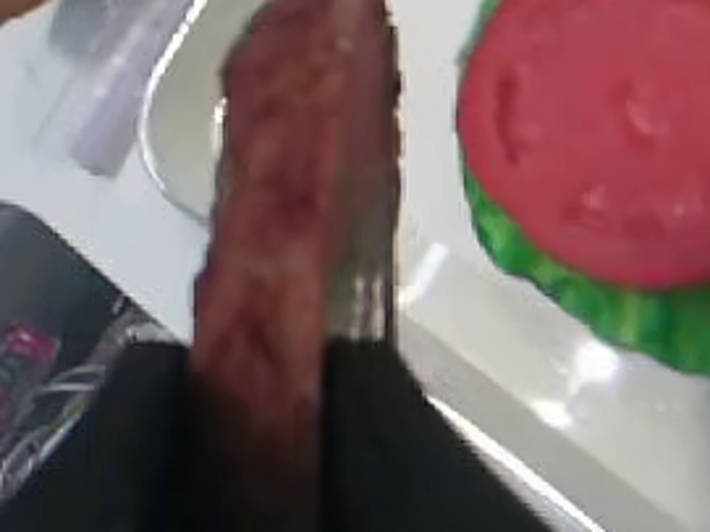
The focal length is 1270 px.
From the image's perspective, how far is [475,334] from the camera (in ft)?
1.101

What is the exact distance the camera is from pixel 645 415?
12.48 inches

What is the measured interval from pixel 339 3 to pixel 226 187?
2.3 cm

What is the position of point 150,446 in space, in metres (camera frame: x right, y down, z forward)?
(-0.015, 0.013, 0.096)

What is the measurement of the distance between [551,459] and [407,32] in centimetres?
12.2

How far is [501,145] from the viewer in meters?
0.302

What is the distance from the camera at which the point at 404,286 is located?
34.5cm

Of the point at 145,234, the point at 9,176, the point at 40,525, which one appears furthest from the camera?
the point at 9,176

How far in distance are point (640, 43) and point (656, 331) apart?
6.5cm

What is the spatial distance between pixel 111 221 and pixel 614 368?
0.157 meters

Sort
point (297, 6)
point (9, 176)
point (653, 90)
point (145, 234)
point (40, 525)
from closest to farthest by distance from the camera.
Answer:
point (40, 525), point (297, 6), point (653, 90), point (145, 234), point (9, 176)

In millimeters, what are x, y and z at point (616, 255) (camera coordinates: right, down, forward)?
(57, -3, 288)

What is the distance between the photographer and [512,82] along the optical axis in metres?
0.304

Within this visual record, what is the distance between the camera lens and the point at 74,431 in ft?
0.322

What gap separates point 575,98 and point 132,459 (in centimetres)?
22.1

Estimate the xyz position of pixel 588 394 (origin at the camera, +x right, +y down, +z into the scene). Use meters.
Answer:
(0.057, 0.031, 0.323)

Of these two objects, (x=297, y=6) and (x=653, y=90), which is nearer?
(x=297, y=6)

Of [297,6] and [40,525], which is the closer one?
[40,525]

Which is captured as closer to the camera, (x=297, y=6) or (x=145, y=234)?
(x=297, y=6)

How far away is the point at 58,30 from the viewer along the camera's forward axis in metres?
0.405

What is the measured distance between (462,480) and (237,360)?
2.5cm

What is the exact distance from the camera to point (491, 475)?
0.310 ft

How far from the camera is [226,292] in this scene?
0.365 ft
